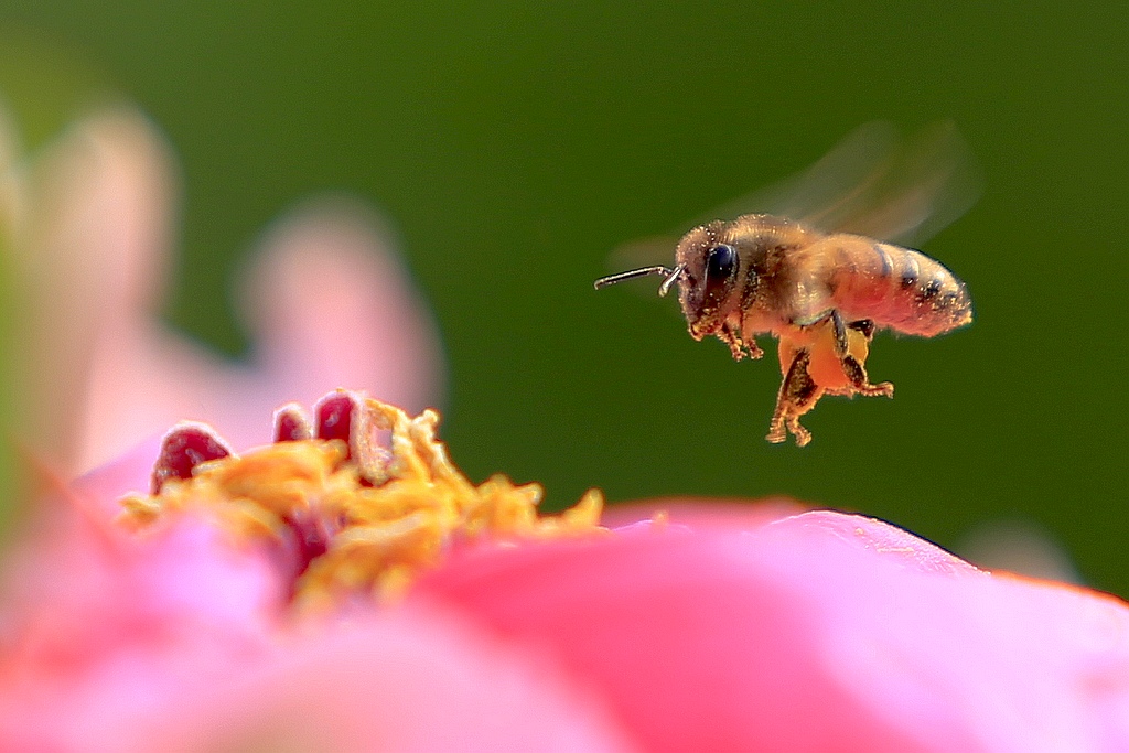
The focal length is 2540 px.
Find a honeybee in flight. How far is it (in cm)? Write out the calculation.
Position in the image: (829, 265)
Endpoints: (697, 339), (975, 162)
Span in pixels = √((975 − 697)² + (339 − 162)²) = 330 px
True span ≈ 1.4 cm
Distance = focal length × true span ÷ span in pixels = 2540 × 1.4 ÷ 330 = 10.8 cm
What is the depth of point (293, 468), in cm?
7.7
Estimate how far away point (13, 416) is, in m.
0.056
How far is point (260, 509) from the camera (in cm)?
7.6
